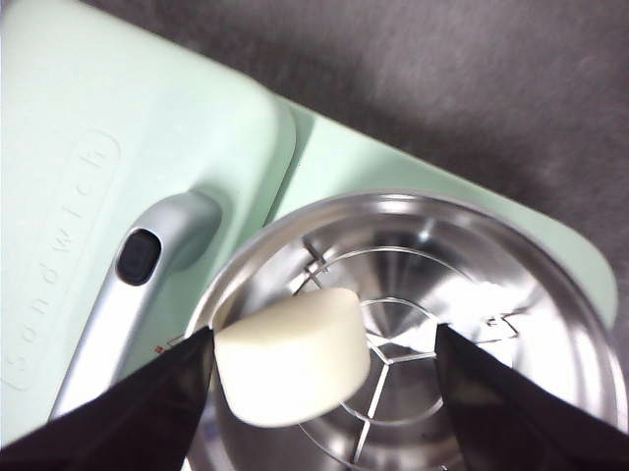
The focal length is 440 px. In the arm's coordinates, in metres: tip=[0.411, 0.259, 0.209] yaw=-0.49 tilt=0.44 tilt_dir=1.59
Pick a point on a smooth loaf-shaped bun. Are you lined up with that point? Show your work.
Smooth loaf-shaped bun: at (296, 358)
Spot straight below the gripper: (350, 314)
Error right in the image ≈ -0.017 m
Error up in the image ≈ -0.013 m
Image right, in the arm's axes = (cos(yaw), sin(yaw)) = (cos(-0.49), sin(-0.49)) = (0.882, -0.471)
Image up, in the arm's axes = (-sin(yaw), cos(yaw)) = (0.471, 0.882)
Move = error right · image right + error up · image up = -0.017 · (0.882, -0.471) + (-0.013) · (0.471, 0.882) = (-0.021, -0.003) m
Target = tip + move = (0.411, 0.259) + (-0.021, -0.003) = (0.390, 0.256) m
Length of the move = √((-0.021)² + (-0.003)²) = 0.021 m
Lined up (within 0.02 m)? 0.021 ≥ 0.02, so no
